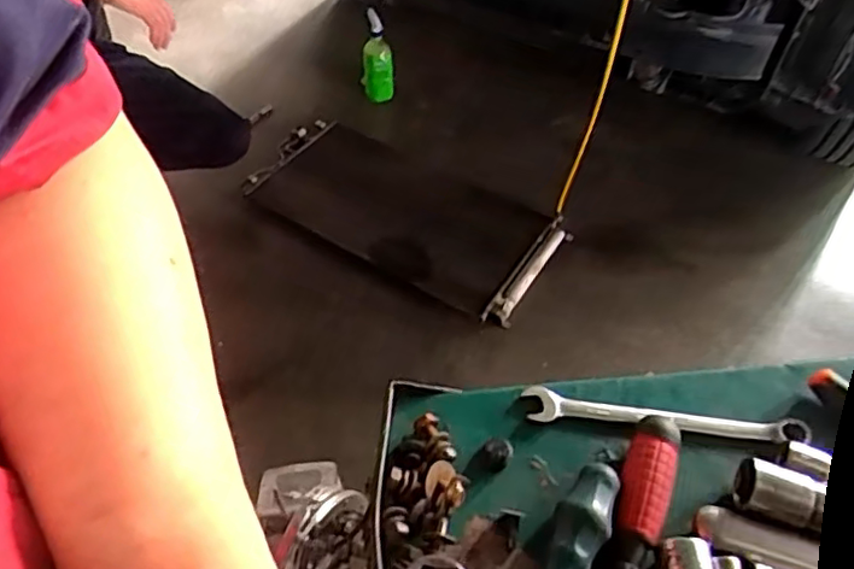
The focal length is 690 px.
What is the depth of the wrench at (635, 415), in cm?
41.6
